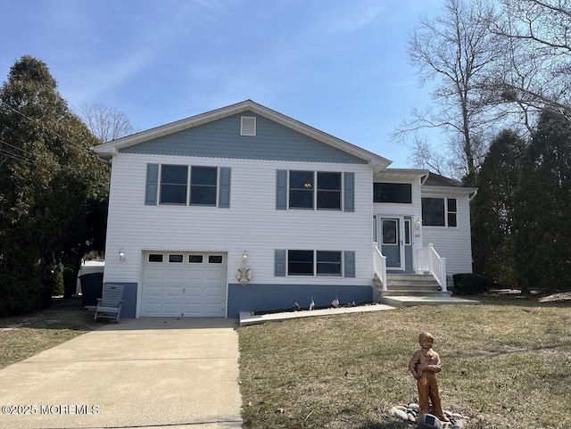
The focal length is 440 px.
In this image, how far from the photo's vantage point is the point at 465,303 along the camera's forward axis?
39.4ft

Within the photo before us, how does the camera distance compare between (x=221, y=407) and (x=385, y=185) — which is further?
(x=385, y=185)

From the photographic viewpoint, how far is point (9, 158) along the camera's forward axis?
13.0 m

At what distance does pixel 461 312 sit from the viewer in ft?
33.9

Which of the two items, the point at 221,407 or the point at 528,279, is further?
the point at 528,279

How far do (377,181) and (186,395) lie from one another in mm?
11942

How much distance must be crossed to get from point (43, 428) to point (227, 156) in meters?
10.5

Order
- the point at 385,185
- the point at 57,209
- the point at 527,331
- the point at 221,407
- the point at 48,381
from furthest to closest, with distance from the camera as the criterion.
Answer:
1. the point at 385,185
2. the point at 57,209
3. the point at 527,331
4. the point at 48,381
5. the point at 221,407

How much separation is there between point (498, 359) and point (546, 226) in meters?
10.9

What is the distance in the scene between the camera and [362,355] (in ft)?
22.8

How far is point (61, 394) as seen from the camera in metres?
5.55

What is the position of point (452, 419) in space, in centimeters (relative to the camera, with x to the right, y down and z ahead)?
(159, 195, 417)

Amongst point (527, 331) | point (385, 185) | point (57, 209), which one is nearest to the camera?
point (527, 331)

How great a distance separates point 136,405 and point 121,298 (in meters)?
8.55

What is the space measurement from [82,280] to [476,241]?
15.5m

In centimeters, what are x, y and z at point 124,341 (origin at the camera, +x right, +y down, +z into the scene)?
(-356, 280, 970)

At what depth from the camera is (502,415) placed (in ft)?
14.1

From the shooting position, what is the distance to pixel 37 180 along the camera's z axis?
13.1 meters

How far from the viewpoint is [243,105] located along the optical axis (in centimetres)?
1409

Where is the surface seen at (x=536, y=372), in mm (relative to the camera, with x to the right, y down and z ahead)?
(3203, 2014, 5594)

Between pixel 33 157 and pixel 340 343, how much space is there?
10827mm

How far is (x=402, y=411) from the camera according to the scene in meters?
4.38

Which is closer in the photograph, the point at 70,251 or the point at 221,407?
the point at 221,407
